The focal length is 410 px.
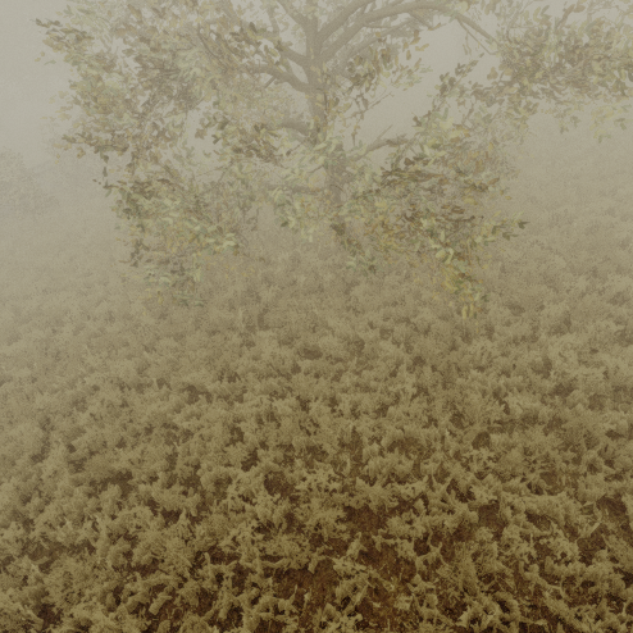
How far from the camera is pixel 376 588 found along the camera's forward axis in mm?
5701

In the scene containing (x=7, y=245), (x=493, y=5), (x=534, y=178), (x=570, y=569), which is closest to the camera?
(x=570, y=569)

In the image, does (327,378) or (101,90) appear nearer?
(101,90)

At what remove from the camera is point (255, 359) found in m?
9.36

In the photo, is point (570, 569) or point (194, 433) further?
point (194, 433)

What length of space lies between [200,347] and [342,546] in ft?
18.0

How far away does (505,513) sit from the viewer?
19.5ft

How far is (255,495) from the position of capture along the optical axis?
6380 mm

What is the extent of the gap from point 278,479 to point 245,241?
4.70 m

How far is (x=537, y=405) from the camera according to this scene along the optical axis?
7.09m

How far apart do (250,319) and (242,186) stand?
11.2 feet

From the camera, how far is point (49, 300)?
1162 centimetres

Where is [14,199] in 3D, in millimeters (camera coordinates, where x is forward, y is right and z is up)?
(16904, -12598, 4906)

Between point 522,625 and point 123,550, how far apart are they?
226 inches

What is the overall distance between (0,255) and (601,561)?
1862 centimetres

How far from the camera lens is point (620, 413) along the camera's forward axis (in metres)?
6.86

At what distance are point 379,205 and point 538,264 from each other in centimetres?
608

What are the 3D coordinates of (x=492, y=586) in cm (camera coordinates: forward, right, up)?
(552, 232, -355)

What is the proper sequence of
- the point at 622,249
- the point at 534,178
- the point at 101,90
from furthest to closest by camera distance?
the point at 534,178
the point at 622,249
the point at 101,90

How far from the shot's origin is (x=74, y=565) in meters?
5.99

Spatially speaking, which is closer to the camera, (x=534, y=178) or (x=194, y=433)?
(x=194, y=433)

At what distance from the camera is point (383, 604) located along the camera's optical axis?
5.56 m
